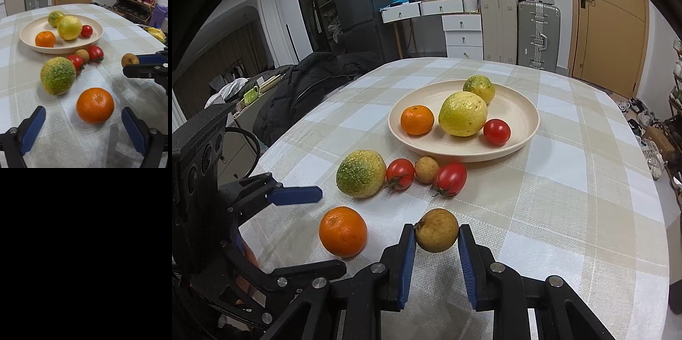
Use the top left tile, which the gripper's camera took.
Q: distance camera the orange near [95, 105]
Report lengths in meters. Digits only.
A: 0.13
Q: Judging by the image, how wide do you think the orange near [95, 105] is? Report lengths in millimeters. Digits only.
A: 46
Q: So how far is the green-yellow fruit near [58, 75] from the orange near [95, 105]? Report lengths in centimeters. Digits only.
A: 6
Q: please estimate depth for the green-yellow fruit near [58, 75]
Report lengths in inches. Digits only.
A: 6
